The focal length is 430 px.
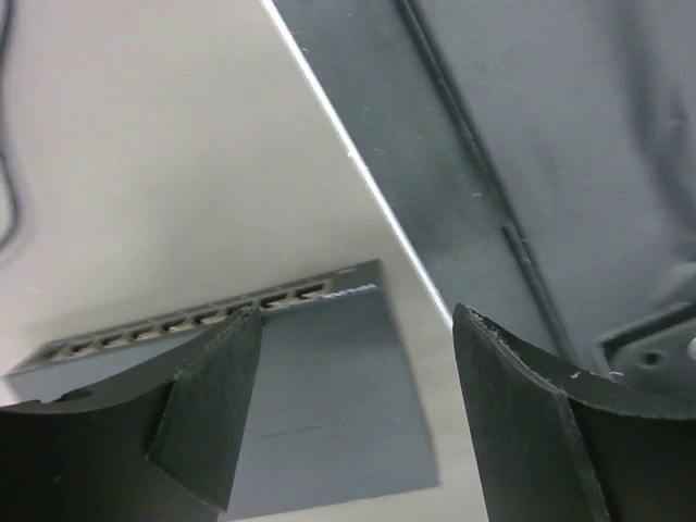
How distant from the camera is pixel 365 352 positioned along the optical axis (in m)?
0.168

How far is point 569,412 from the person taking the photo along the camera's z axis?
67 millimetres

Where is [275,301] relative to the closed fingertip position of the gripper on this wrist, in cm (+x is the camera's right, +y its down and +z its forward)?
(-3.1, -0.3, 1.7)

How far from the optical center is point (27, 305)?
18.3 cm

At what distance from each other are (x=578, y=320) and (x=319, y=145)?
126 mm

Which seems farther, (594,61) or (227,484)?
(594,61)

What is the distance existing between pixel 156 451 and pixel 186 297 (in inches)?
4.44

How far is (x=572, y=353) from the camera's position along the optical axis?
181mm

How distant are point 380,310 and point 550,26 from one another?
109 millimetres

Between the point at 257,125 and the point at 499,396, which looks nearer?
the point at 499,396

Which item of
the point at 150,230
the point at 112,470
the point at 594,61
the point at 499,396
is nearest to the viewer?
the point at 112,470

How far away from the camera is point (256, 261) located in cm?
17.1

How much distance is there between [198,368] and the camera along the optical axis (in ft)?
0.304

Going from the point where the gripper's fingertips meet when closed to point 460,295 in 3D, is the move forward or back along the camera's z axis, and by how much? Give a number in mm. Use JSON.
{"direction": "forward", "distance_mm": 27}

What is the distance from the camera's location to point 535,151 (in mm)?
147

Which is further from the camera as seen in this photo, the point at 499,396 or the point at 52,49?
the point at 52,49

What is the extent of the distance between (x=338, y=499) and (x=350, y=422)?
0.133 feet

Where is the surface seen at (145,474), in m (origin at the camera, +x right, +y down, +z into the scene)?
(-0.035, 0.036, 0.070)

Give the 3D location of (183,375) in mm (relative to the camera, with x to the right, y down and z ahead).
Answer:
(-35, 23, 86)

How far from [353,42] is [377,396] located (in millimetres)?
134

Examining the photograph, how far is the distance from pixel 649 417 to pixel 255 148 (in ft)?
0.458

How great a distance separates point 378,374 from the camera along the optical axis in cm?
17.2

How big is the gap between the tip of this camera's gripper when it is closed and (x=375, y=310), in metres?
0.013

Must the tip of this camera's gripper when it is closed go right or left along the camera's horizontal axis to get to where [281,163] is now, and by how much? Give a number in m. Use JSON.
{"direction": "left", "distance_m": 0.027}

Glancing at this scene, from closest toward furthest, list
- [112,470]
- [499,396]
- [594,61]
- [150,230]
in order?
[112,470] < [499,396] < [594,61] < [150,230]

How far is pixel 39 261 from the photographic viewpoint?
175 millimetres

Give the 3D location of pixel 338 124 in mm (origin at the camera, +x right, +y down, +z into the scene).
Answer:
(-5, -48, 149)
